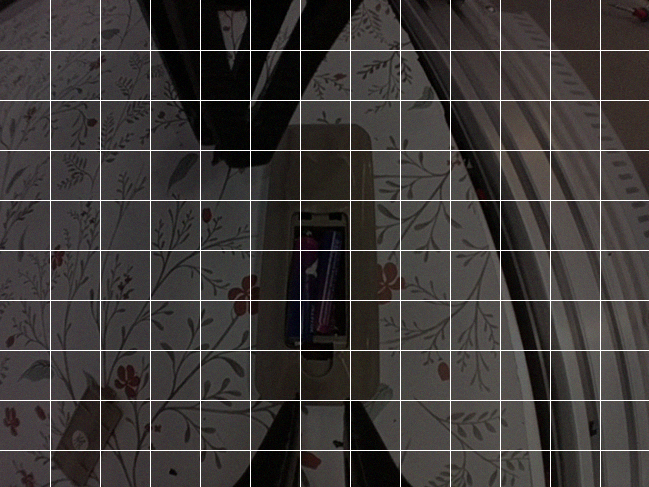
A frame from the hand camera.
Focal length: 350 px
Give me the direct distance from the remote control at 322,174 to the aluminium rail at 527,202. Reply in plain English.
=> Just about 11.6 centimeters.
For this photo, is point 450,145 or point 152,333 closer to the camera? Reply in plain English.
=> It's point 152,333.
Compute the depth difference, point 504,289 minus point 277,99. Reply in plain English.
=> Point 504,289 is farther by 5.7 centimeters.
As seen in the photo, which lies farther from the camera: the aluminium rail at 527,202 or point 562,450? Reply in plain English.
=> The aluminium rail at 527,202, I'd say.
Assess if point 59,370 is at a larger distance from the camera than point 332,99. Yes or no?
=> no
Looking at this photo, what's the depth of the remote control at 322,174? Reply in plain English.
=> That's 15.3 centimeters.
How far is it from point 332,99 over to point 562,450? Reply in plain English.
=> Approximately 23.4 centimeters.
